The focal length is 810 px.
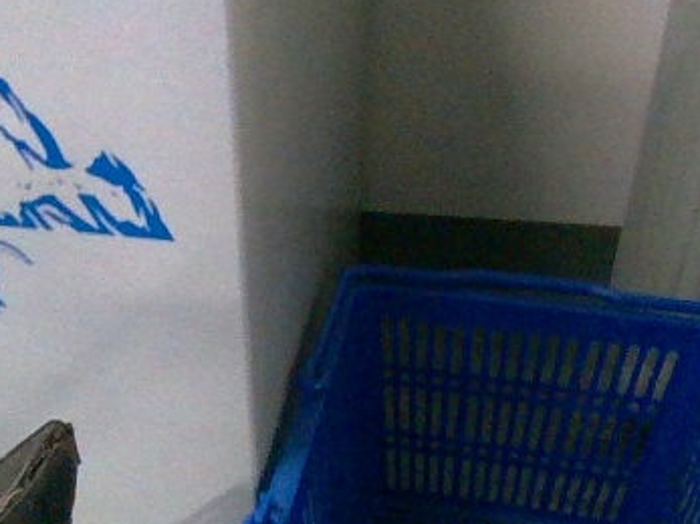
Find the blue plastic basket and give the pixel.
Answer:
[533, 301]

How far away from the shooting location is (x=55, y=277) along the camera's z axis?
0.406 m

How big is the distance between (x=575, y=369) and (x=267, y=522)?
315mm

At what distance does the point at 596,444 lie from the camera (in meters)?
0.708

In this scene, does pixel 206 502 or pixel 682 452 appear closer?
pixel 206 502

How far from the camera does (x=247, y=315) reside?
1.363 feet

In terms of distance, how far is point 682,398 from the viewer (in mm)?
602

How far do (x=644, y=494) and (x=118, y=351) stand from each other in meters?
0.484

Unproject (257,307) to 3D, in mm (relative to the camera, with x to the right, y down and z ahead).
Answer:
(-51, 25, 438)

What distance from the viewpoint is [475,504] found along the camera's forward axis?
76.4 cm

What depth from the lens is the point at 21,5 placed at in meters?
0.336

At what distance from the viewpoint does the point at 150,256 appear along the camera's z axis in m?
0.397

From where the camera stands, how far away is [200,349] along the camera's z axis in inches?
16.74

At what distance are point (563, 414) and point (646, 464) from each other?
0.079 m

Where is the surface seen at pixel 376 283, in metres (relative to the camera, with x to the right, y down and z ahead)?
(0.021, 0.017, 0.653)

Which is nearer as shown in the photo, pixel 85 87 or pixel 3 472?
pixel 3 472

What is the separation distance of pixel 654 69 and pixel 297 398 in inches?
23.22

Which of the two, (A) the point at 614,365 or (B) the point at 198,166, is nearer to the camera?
(B) the point at 198,166
